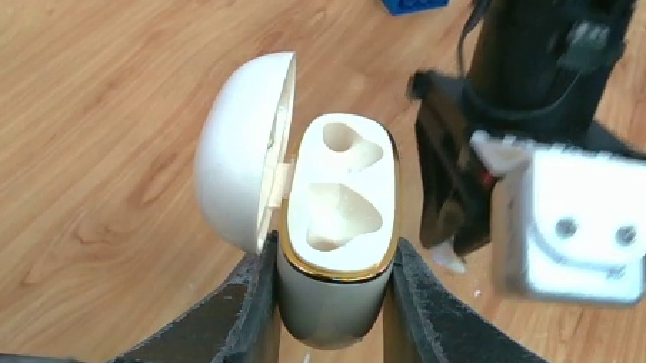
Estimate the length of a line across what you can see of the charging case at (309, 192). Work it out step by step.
Real size ≈ 4.9 cm
Endpoints: (225, 81), (384, 291)
Apparent size = √((384 - 225)² + (291 - 81)²) = 263 px
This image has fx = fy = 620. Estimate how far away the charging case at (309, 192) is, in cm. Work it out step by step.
Distance from the camera = focal length · real size / apparent size = 620 · 4.9 / 263 = 11.6 cm
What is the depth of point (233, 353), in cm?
8.2
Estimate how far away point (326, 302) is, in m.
0.113
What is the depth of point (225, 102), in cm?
11.4
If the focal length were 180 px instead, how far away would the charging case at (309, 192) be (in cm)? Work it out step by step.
Distance from the camera = focal length · real size / apparent size = 180 · 4.9 / 263 = 3.4 cm
